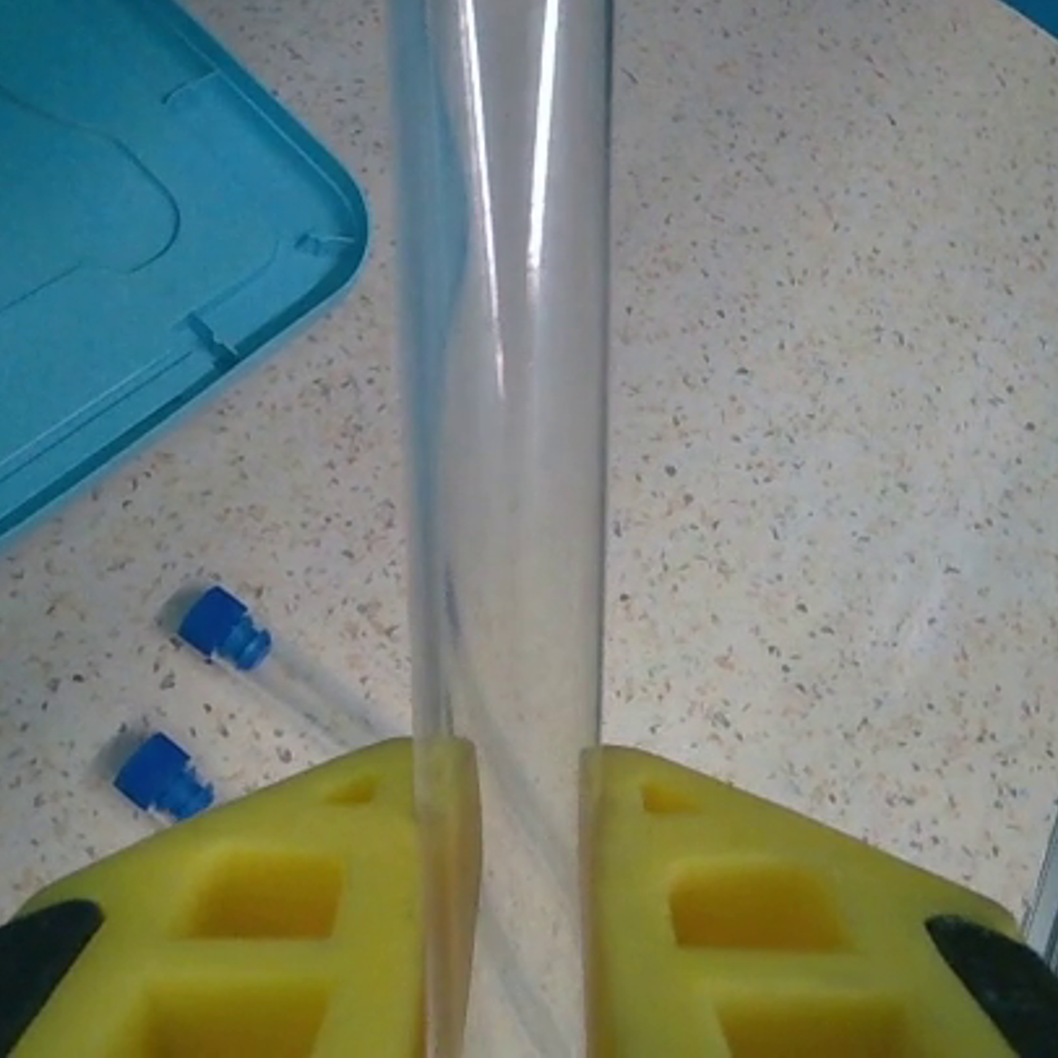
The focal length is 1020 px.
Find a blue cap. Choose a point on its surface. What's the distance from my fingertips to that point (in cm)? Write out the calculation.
Where the fingertips would meet: pixel (508, 803), depth: about 9.3 cm
Blue cap: pixel (220, 629), depth: about 25.1 cm
Ahead = object depth - fingertip depth = 25.1 - 9.3 = 15.8 cm
Right of the fingertips: about -6.9 cm
Down from the fingertips: about 1.5 cm
Total distance = sqrt(ahead^2 + right^2 + down^2) = sqrt(15.8^2 + (-6.9)^2 + 1.5^2) = 17.3 cm
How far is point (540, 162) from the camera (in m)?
0.061
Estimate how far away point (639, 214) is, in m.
0.364
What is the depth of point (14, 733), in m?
0.237
